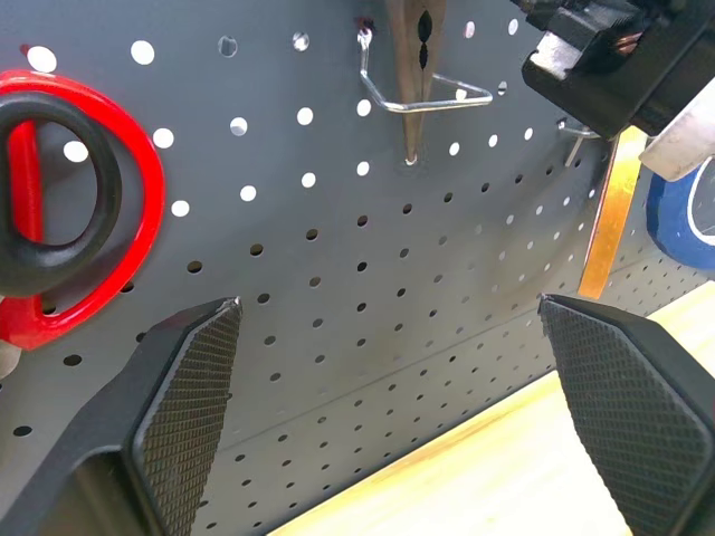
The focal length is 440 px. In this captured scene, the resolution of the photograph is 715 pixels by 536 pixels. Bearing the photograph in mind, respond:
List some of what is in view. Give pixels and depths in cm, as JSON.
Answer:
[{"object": "red scissors", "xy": [55, 213], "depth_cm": 12.3}]

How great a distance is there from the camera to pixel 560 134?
223 mm

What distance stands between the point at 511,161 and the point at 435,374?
13.8cm

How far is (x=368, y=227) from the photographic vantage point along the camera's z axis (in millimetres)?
189

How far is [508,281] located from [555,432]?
0.147m

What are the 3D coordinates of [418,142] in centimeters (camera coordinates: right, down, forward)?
(2.5, -5.2, 17.9)

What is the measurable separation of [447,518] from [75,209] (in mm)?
277

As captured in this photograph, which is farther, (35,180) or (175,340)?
(35,180)

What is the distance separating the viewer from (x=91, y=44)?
0.113 m

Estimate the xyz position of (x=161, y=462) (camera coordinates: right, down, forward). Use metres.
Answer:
(-0.028, 0.028, 0.063)

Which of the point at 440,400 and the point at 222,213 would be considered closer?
the point at 222,213

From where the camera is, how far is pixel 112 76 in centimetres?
11.8

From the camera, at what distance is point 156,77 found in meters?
0.124

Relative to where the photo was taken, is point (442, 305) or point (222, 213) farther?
point (442, 305)

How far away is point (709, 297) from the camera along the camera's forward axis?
460mm

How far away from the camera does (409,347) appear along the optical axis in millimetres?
249

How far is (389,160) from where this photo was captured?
17.7 cm

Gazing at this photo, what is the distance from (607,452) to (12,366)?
167 millimetres
